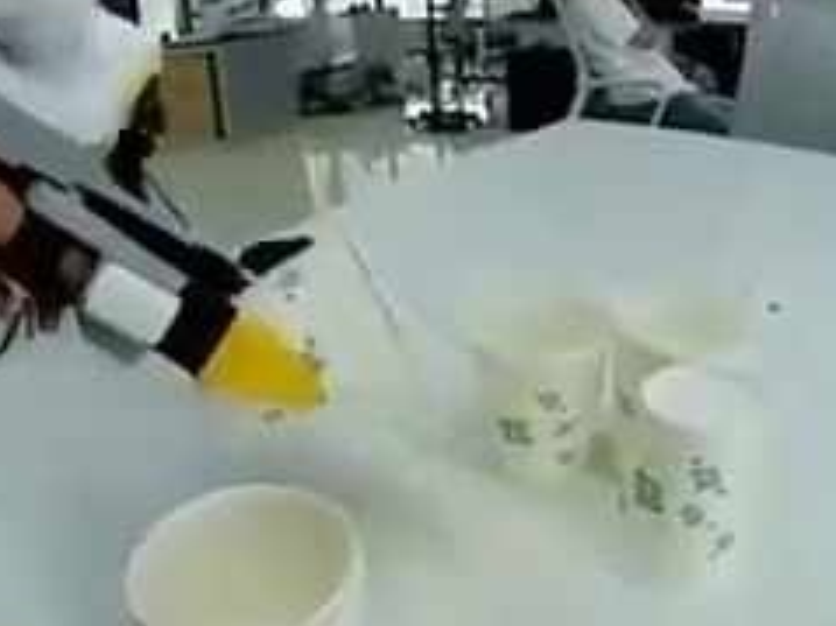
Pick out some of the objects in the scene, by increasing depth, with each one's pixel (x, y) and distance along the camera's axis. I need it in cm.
white paper cup: [694, 463]; 27.6 cm
white paper cup: [327, 299]; 28.6 cm
white paper cup: [540, 365]; 33.4 cm
white paper cup: [708, 326]; 34.4 cm

